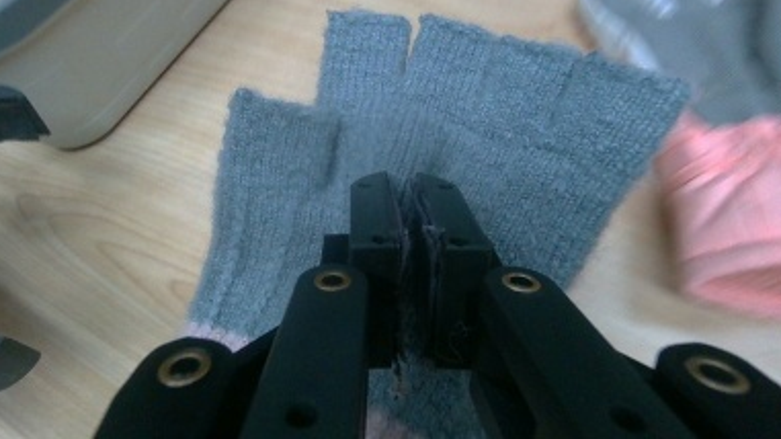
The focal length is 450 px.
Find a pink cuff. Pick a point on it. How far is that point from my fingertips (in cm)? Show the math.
Where the fingertips would meet: at (391, 218), depth ~ 11.2 cm
Pink cuff: at (722, 167), depth ~ 16.4 cm
Ahead = object depth - fingertip depth = 16.4 - 11.2 = 5.2 cm
Right of the fingertips ~ 12.7 cm
Down from the fingertips ~ -1.6 cm
Total distance = sqrt(ahead**2 + right**2 + down**2) = sqrt(5.2**2 + 12.7**2 + (-1.6)**2) = 13.8 cm
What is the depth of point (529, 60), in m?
0.125
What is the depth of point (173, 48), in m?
0.281
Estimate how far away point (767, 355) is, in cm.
16.2
